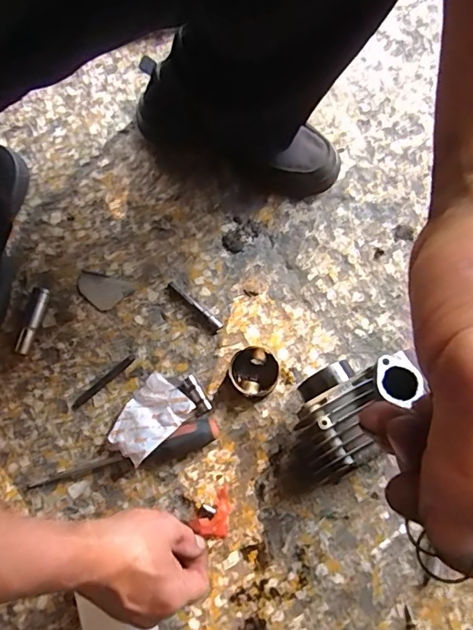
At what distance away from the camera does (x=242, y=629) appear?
465mm

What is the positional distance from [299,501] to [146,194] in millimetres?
396

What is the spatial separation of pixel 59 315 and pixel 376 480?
0.39 m

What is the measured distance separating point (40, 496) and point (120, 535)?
169mm

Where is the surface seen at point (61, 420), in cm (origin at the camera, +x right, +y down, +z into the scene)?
(-18.6, 11.2, 51.7)

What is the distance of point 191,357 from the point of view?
54.0 cm

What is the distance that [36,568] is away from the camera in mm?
317

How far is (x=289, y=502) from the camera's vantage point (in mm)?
499

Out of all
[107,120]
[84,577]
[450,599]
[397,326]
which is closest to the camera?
[84,577]

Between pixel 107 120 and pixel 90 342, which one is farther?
pixel 107 120

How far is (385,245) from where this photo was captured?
0.58 metres

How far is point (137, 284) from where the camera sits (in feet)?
1.85

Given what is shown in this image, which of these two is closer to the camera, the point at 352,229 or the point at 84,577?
the point at 84,577

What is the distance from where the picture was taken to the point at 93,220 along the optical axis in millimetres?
585

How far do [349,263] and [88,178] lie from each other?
13.41 inches

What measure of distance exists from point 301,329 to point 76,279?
10.56 inches

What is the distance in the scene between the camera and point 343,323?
1.822ft

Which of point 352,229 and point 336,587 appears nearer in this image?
point 336,587

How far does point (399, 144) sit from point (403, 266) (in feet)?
0.56

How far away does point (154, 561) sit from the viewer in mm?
370

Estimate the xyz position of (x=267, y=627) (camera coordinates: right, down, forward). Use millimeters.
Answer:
(29, 294, 465)

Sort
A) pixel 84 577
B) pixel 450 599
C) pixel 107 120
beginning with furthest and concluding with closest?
pixel 107 120, pixel 450 599, pixel 84 577

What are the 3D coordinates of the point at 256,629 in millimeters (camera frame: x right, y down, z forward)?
(18, 297, 465)
